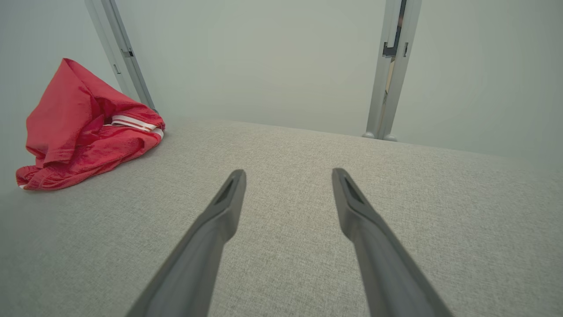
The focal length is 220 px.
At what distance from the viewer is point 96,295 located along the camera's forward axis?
205mm

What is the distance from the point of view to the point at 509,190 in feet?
0.907

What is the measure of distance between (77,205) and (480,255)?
50.4cm

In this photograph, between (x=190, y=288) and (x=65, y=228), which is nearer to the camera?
(x=190, y=288)

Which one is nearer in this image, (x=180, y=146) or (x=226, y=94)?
(x=180, y=146)

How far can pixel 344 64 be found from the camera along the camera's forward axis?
2.062 feet

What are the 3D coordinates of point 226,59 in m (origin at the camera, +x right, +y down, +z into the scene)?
(-0.193, -0.346, 0.758)

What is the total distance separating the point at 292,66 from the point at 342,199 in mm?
672

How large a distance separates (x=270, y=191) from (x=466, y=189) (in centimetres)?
26.1

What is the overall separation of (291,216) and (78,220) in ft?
0.946

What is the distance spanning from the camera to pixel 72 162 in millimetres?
346

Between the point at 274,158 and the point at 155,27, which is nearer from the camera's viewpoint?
the point at 274,158

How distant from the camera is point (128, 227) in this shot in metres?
0.264

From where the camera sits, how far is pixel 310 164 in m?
0.341

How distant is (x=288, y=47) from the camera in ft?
2.170

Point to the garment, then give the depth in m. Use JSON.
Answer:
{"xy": [84, 132], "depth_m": 0.360}

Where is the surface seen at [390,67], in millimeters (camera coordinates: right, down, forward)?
(300, -248, 591)

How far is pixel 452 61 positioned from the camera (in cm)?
53.0
